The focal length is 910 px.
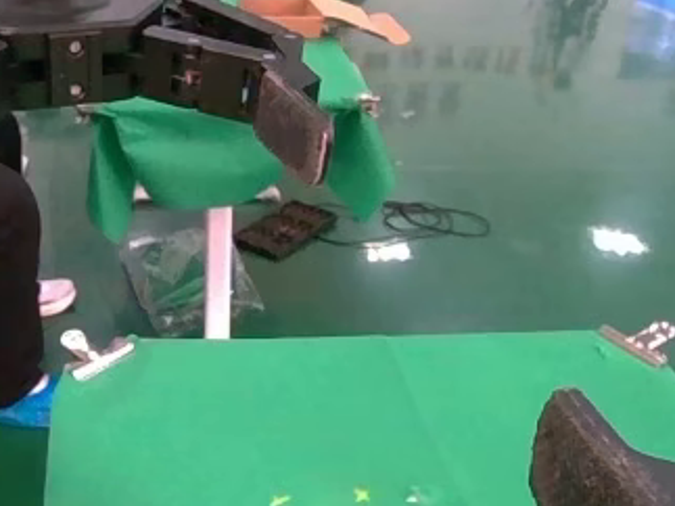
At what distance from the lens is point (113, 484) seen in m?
0.72

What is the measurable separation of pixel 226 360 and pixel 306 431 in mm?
134

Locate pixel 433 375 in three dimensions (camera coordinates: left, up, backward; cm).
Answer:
(-9.1, -12.1, -91.3)

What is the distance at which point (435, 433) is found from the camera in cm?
83.1

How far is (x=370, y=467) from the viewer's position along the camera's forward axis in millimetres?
777

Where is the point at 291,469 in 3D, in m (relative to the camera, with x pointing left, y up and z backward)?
(0.039, -0.183, -0.766)

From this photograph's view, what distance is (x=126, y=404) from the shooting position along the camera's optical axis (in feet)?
2.69

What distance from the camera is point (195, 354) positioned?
90.3cm

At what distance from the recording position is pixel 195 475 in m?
0.74

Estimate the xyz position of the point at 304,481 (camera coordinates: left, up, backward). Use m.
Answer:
(0.028, -0.191, -0.753)

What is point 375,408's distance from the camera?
0.86 meters

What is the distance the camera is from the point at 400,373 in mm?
912

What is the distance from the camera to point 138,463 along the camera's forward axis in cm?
75.1
